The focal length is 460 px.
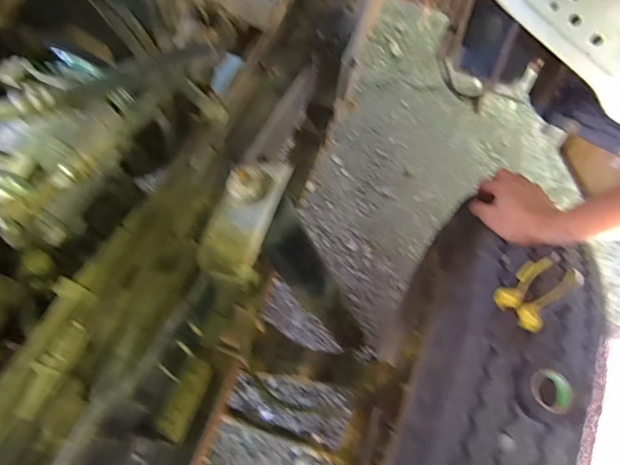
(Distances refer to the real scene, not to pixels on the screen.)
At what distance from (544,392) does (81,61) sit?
22.92 inches

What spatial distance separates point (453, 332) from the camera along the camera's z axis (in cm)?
53.5

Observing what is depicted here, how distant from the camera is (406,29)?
5.579 ft

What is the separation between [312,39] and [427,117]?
2.627ft

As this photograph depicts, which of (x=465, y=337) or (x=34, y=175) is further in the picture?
(x=465, y=337)

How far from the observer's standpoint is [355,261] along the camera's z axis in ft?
4.457

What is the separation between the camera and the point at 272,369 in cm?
95.3

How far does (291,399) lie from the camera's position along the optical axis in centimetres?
119.0

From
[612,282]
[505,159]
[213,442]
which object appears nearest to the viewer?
[213,442]

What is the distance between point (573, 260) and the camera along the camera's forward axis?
1.974ft

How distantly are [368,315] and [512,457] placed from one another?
829 millimetres

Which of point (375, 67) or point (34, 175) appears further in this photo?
point (375, 67)

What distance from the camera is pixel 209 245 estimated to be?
567mm

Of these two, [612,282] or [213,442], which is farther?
[612,282]

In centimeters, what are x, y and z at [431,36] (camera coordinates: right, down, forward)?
(44.8, -72.2, 171.0)

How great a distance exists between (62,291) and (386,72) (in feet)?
4.576

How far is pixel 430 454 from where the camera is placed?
48.7cm

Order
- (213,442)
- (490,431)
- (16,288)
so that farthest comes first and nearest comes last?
(213,442)
(16,288)
(490,431)

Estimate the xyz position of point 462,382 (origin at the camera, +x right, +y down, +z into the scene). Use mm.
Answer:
(166, 162, 502)

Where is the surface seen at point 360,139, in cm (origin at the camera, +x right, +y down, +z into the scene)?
(16.7, -30.7, 152.5)

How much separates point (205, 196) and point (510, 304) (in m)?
0.404

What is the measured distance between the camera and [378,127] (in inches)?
61.02

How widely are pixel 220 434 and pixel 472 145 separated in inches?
45.26
